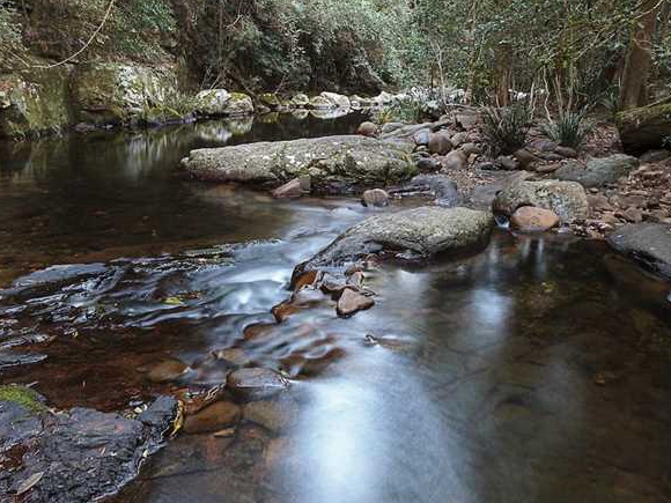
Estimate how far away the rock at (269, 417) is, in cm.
242.6
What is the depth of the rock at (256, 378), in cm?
265.2
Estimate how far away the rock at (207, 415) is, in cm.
233.8
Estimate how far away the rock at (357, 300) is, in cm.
356.8
